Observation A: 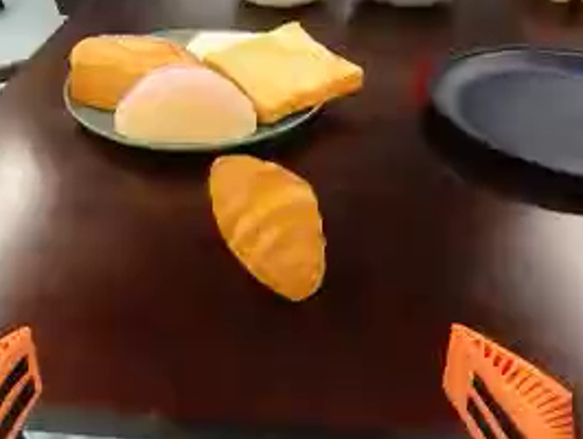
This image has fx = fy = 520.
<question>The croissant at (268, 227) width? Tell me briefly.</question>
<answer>About 2.6 in.</answer>
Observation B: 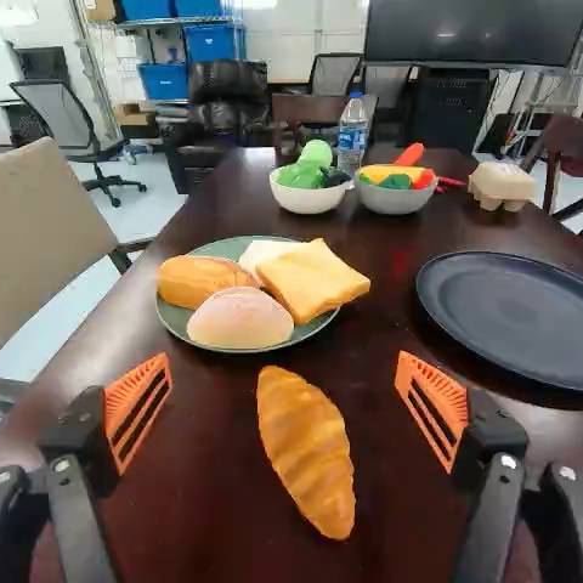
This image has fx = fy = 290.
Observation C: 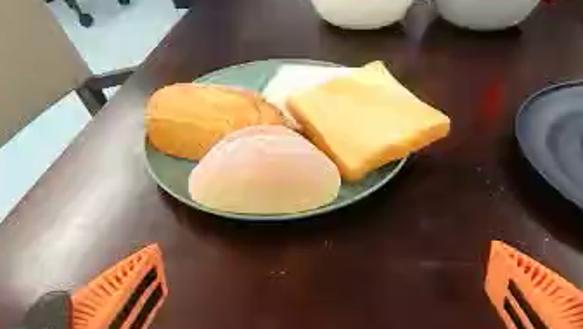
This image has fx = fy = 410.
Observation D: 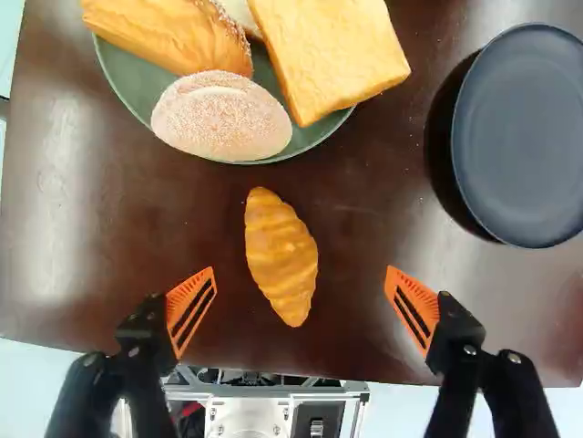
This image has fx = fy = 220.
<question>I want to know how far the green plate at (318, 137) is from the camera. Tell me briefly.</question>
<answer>Around 8.4 in.</answer>
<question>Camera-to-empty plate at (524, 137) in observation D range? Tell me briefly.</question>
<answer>Approximately 9.9 in.</answer>
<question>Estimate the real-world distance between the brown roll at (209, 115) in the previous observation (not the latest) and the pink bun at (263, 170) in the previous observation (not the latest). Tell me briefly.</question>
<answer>About 3.7 in apart.</answer>
